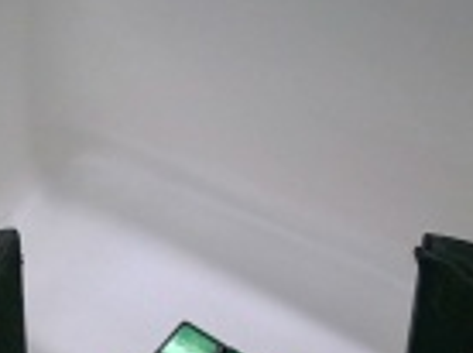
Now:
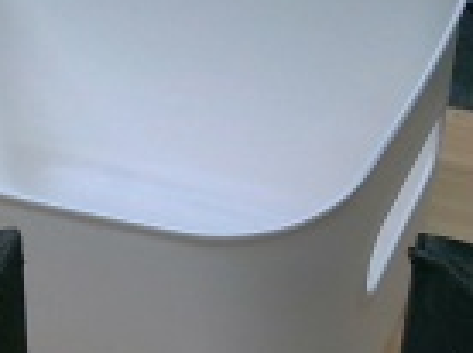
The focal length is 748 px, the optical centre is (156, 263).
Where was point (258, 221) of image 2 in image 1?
[338, 265]
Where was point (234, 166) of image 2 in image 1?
[317, 197]
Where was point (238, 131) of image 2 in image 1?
[330, 162]
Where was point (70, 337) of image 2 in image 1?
out of view
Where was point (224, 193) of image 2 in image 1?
[298, 224]
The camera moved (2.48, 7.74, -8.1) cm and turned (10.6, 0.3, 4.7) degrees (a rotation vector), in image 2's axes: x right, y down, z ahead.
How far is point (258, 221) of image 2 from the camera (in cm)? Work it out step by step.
Same point in image 1: (338, 265)
Lens distortion: small
With the camera's turn undone = (338, 265) rotated by (-10.6, -0.3, -4.7) degrees = (342, 390)
Shift in y = 390 - 221 = 169 px
Pixels from centre = 390 - 263 = 127 px
Depth = (focal length * move down - pixels from centre * move ahead) / shift = (748 * 7.74 - 127 * (-8.1)) / 169 = (5789.52 - (-1028.7)) / 169 = 6818.22 / 169 = 40.3 cm
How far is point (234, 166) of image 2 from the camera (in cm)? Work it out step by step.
Same point in image 1: (317, 197)
Lens distortion: small
With the camera's turn undone = (317, 197) rotated by (-10.6, -0.3, -4.7) degrees = (313, 323)
Shift in y = 323 - 166 = 157 px
Pixels from centre = 323 - 263 = 60 px
Depth = (focal length * move down - pixels from centre * move ahead) / shift = (748 * 7.74 - 60 * (-8.1)) / 157 = (5789.52 - (-486)) / 157 = 6275.52 / 157 = 40.0 cm
